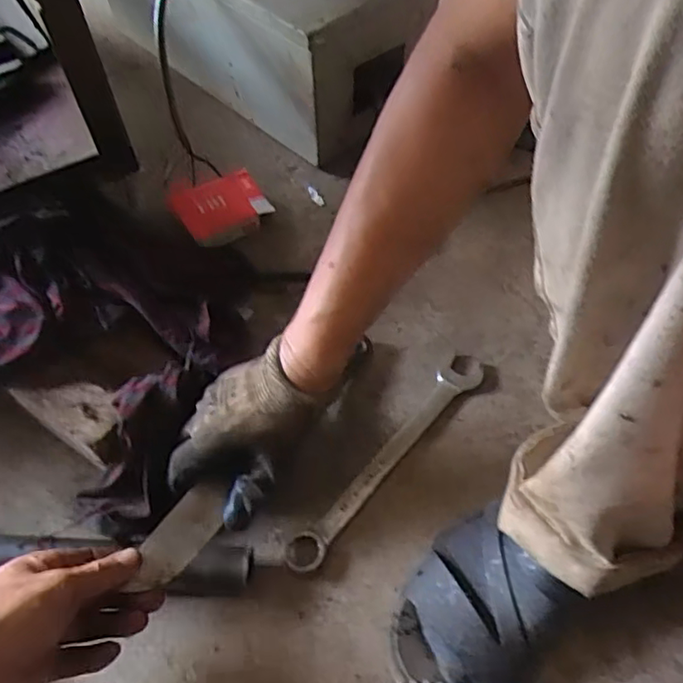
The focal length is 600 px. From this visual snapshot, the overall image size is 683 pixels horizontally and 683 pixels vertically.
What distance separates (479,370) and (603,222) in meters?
0.40

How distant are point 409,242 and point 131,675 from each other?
1.208 ft

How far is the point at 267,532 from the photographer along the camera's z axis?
49.4 cm

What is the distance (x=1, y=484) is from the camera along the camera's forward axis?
1.679 ft

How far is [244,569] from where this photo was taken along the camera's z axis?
1.506 ft

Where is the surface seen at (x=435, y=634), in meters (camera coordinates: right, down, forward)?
(0.065, 0.203, 0.417)

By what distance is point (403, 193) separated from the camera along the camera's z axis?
389 mm

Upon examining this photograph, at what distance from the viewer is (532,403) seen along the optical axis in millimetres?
550

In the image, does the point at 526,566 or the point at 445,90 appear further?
the point at 526,566

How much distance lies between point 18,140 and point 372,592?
0.52 meters

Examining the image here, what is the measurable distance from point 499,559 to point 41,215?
1.528 feet

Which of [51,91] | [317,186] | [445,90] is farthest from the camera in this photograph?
[317,186]

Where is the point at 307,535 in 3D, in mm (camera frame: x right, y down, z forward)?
(-27, 155, 482)

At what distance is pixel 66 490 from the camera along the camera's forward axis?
51.4 cm

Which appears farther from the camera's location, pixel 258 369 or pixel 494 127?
pixel 258 369

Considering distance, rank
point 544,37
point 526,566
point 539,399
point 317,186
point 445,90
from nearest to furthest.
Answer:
point 544,37 < point 445,90 < point 526,566 < point 539,399 < point 317,186

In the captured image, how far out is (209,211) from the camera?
677 millimetres

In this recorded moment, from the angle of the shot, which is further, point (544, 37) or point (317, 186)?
point (317, 186)

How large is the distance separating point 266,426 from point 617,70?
0.33m

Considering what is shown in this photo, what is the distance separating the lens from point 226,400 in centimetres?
44.4

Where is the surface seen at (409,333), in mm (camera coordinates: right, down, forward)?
(68, -8, 609)

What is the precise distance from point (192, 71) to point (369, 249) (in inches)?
23.05

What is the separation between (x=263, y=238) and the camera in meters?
0.67
